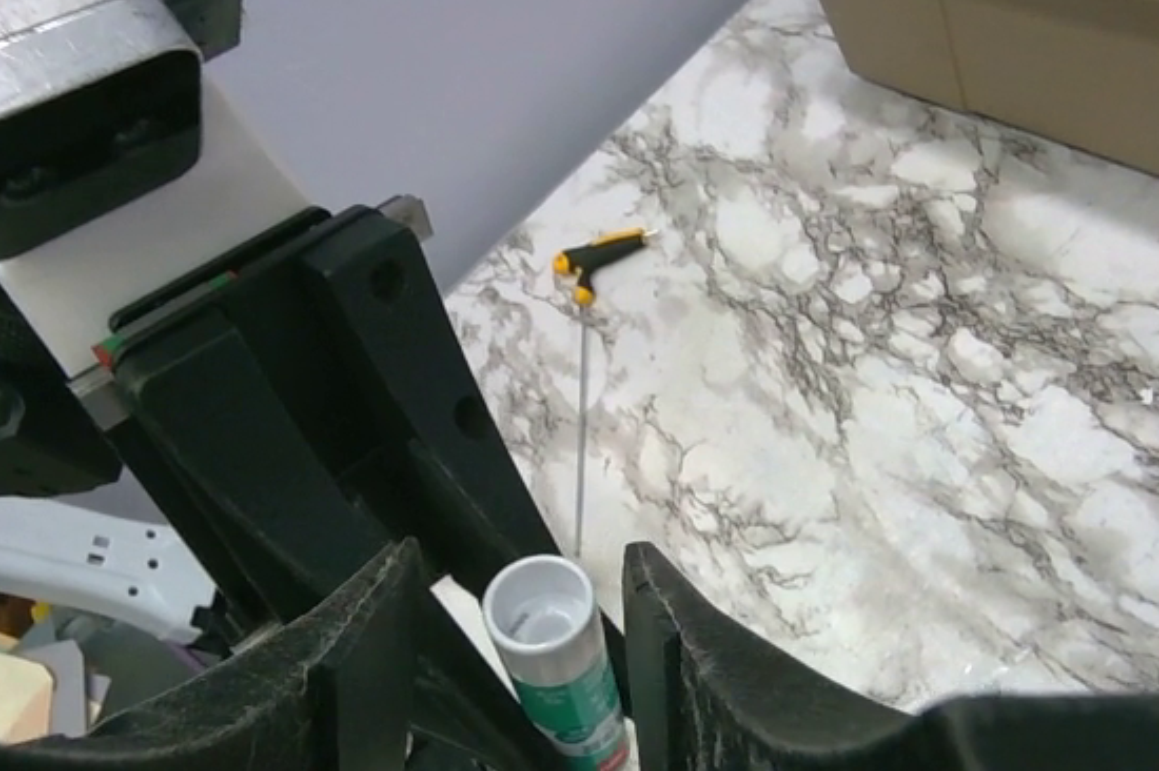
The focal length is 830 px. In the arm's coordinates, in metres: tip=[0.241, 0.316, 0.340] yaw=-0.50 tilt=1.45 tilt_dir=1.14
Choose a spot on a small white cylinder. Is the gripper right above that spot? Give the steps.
Small white cylinder: pixel (542, 616)
Where the gripper would land: (519, 560)
Error right in the image ≈ 0.004 m
Error up in the image ≈ -0.011 m
Image right, in the arm's axes = (cos(yaw), sin(yaw)) = (cos(-0.50), sin(-0.50)) = (0.878, -0.479)
Image up, in the arm's axes = (-sin(yaw), cos(yaw)) = (0.479, 0.878)
Move = error right * image right + error up * image up = 0.004 * (0.878, -0.479) + (-0.011) * (0.479, 0.878) = (-0.002, -0.012) m
New position = tip + move = (0.241, 0.316) + (-0.002, -0.012) = (0.239, 0.304) m
Distance to move = sqrt((-0.002)^2 + (-0.012)^2) = 0.012 m
Lined up (within 0.02 m)? 0.012 < 0.02, so yes
